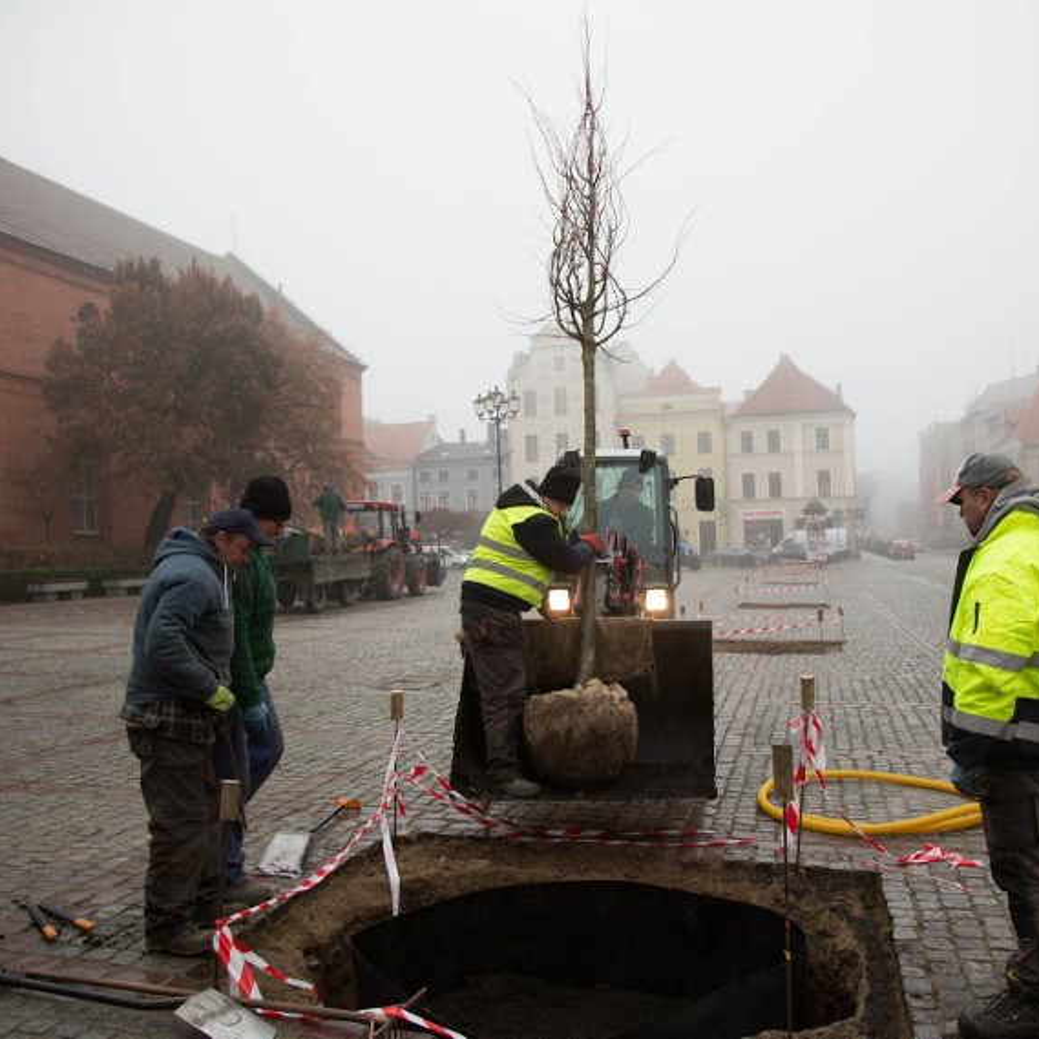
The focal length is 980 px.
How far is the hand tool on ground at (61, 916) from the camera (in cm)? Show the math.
Opposite edges: (35, 905), (94, 929)
True size ≈ 26.4 cm
Apparent size = √((94 − 35)² + (929 − 905)²) = 64 px
Depth = focal length × true size ÷ apparent size = 980 × 26.4 ÷ 64 = 404.2 cm
